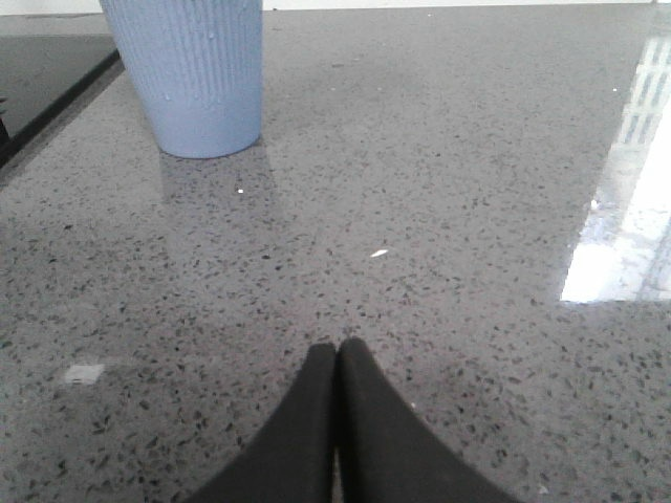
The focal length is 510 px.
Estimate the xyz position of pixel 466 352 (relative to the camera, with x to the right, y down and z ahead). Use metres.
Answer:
(0.040, 0.036, 0.164)

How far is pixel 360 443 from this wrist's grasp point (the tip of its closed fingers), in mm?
42

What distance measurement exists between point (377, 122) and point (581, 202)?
4.82 inches

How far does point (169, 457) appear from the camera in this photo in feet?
0.45

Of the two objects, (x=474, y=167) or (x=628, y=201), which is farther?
(x=474, y=167)

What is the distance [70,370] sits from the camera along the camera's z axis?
0.16 metres

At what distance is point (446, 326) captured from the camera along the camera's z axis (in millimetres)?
173

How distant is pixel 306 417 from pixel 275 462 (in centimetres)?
1.3

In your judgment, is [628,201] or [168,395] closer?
[168,395]

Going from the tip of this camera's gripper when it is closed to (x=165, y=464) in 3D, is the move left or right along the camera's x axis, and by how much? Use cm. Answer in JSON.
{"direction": "left", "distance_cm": 4.6}

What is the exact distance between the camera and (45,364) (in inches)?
6.40

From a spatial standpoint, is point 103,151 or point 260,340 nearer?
point 260,340

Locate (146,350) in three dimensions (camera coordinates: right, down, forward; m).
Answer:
(-0.062, 0.035, 0.167)

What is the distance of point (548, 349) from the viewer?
16.5cm

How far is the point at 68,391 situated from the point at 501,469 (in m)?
0.12

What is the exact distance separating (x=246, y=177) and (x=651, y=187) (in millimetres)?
191

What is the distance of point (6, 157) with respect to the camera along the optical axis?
10.67 inches

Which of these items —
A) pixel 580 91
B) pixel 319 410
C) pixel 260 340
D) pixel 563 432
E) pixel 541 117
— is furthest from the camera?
pixel 580 91

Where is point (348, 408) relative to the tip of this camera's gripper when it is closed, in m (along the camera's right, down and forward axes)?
(0.001, -0.003, -0.029)

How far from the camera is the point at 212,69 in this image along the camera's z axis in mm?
232

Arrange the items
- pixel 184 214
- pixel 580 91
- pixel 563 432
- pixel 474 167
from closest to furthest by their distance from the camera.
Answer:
pixel 563 432, pixel 184 214, pixel 474 167, pixel 580 91

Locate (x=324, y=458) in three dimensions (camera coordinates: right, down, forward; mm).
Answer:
(-2, 31, 73)

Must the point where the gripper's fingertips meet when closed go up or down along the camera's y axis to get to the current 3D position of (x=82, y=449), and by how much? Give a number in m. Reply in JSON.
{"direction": "down", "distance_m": 0.024}

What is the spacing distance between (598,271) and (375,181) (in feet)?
0.34

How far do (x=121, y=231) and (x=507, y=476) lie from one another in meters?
0.17

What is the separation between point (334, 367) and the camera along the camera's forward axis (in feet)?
0.33

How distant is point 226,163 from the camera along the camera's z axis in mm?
263
